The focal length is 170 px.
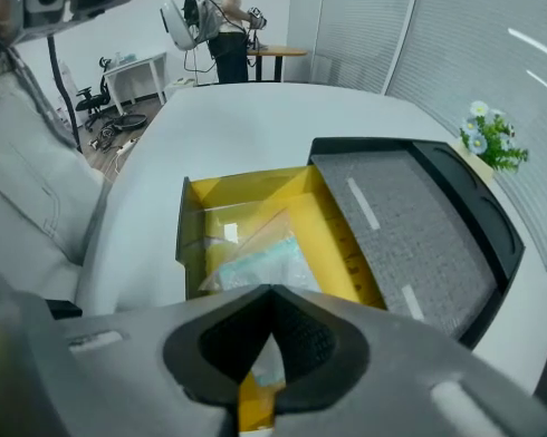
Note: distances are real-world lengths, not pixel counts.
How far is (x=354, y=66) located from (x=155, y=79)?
8.110 ft

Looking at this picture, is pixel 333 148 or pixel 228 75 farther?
pixel 228 75

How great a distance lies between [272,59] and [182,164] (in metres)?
2.87

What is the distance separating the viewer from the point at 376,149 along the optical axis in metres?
0.17

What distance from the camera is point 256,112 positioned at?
1.079ft

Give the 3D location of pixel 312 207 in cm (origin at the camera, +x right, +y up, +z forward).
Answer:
(4.5, 1.2, 19.2)

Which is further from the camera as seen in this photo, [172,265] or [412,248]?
[172,265]

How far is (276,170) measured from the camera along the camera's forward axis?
15.9cm

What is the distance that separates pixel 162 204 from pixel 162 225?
0.03 metres

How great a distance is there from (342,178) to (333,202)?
0.06 meters

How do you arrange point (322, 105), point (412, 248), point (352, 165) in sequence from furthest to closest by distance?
1. point (322, 105)
2. point (352, 165)
3. point (412, 248)

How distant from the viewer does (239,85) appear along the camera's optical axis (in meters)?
0.43

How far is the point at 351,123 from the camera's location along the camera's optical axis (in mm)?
332

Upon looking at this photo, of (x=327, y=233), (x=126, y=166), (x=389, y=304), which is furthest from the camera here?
(x=126, y=166)

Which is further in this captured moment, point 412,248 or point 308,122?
point 308,122

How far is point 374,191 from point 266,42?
3.07 meters

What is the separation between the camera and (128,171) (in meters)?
0.22

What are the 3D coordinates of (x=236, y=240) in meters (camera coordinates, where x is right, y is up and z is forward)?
(-0.038, -0.022, 0.169)

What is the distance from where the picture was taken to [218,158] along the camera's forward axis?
240 millimetres

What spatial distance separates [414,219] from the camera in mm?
122

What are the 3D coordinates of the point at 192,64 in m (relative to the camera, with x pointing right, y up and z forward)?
(-1.238, 2.292, 1.768)

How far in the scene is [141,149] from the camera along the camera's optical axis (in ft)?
0.81

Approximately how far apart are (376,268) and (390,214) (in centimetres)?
5.1
